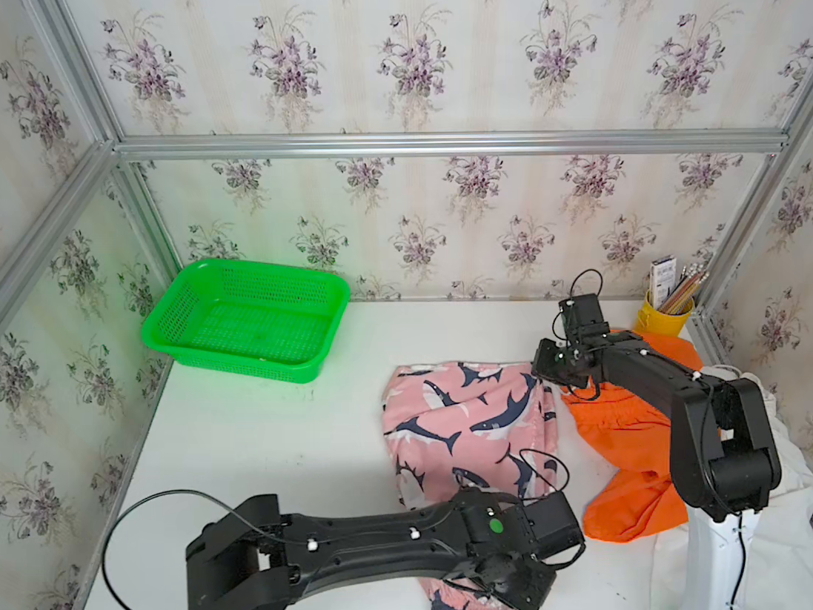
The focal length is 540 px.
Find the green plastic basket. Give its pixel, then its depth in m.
(262, 320), 1.187 m
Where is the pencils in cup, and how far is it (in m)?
(672, 289), 1.086 m
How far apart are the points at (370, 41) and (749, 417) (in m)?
0.773
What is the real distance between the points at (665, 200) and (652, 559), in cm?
69.0
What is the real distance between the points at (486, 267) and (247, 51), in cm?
61.4
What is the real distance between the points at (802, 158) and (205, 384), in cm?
119.8
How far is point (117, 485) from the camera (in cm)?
99.0
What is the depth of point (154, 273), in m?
1.141
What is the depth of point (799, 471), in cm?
91.6
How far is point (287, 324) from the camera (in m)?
1.185
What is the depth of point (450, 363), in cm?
108.3
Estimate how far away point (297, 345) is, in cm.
114.2
